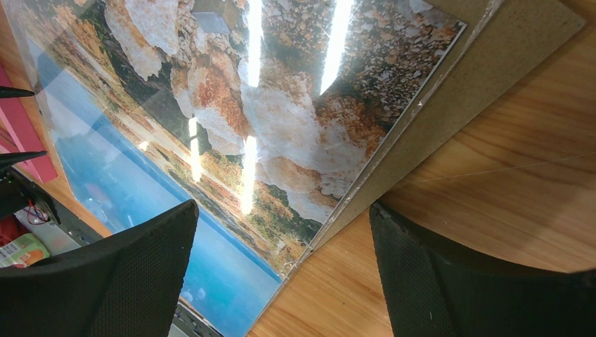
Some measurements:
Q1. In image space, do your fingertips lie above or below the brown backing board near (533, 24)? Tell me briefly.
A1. In the image, the fingertips are below the brown backing board near (533, 24).

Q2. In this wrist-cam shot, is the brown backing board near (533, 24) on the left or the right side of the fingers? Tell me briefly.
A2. From what I can see, right.

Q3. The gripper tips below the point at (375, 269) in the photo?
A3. No.

